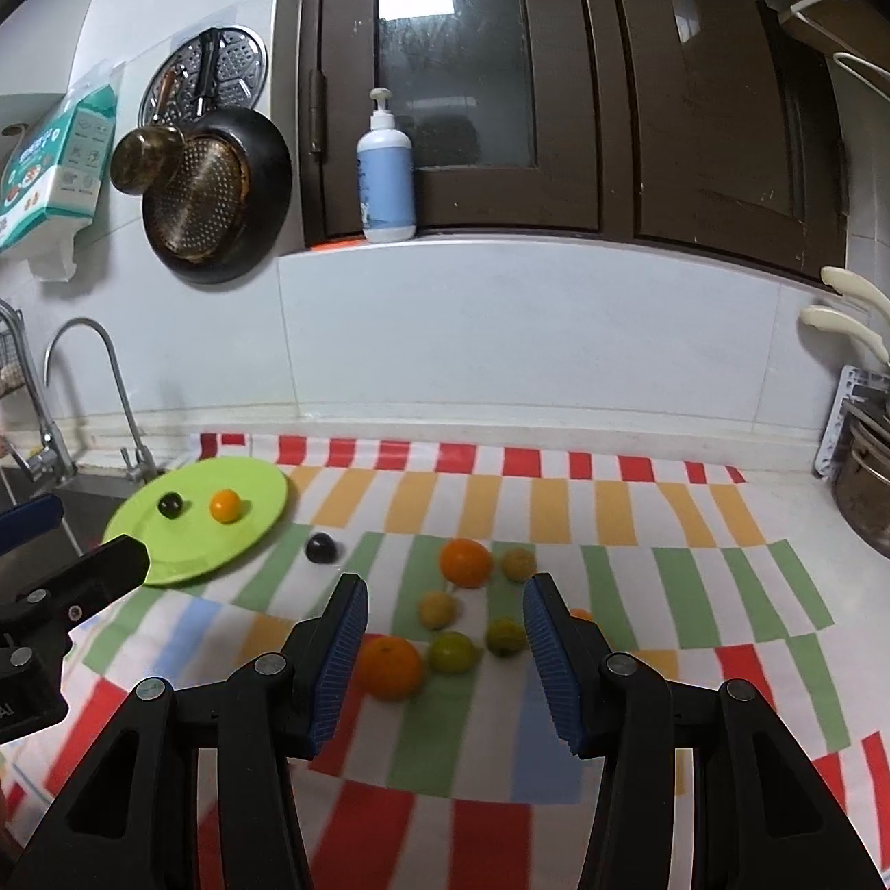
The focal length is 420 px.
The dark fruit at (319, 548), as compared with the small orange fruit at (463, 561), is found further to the left in the image.
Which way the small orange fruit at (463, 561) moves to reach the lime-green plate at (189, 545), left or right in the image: left.
